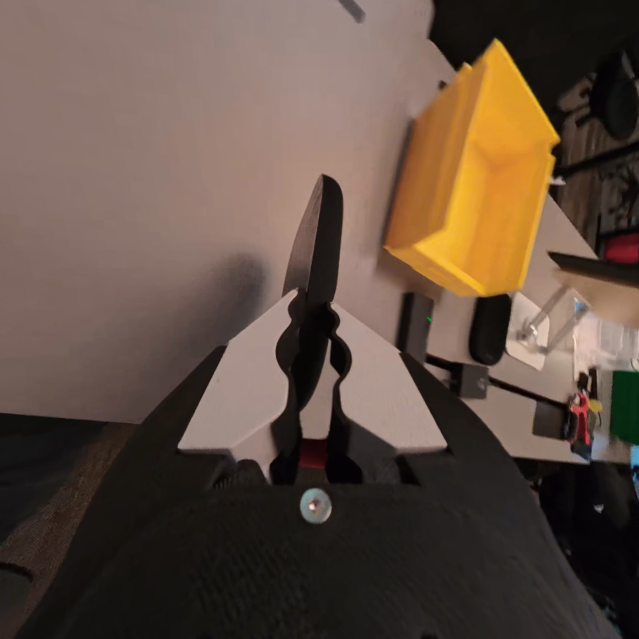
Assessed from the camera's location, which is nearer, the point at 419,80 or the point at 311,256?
the point at 311,256

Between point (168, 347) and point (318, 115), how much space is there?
34.2cm

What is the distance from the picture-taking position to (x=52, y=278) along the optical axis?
221 mm

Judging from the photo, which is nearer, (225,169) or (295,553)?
(295,553)

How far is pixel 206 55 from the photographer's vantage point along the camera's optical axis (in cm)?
28.0

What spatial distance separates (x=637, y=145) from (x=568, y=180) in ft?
2.35

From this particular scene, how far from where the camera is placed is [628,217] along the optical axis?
343.9cm

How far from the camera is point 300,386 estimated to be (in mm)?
147

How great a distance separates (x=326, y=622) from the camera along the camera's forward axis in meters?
0.04

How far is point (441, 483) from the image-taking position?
0.187 ft

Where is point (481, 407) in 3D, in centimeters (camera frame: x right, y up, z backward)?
(37.7, -20.4, -62.3)

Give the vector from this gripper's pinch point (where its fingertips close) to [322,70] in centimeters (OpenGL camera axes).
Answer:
(0.6, 31.6, -20.1)

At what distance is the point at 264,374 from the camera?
0.277 feet

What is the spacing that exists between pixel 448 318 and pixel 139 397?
1.760 feet

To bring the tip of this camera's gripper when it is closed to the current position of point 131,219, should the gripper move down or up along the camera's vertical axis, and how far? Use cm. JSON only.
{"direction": "up", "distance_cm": 8.0}

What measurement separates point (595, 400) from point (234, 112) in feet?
4.47

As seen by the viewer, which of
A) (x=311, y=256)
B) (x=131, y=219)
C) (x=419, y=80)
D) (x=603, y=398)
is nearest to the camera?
(x=311, y=256)

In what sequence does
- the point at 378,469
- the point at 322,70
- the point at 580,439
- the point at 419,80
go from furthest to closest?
the point at 580,439, the point at 419,80, the point at 322,70, the point at 378,469

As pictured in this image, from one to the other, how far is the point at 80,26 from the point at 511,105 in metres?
0.56

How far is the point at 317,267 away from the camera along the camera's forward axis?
15.6 cm

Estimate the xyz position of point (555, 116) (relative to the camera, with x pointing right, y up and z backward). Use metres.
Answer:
(1.785, 1.536, -2.030)

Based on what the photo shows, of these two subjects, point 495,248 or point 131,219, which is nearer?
point 131,219

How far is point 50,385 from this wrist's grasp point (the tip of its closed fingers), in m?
0.24

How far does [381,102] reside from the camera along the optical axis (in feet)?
1.35

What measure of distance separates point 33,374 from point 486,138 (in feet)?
2.36

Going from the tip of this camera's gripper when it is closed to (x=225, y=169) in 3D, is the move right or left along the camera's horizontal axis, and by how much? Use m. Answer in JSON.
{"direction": "left", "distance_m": 0.101}

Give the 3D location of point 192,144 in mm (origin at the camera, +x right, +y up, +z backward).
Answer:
(-130, 179, -275)
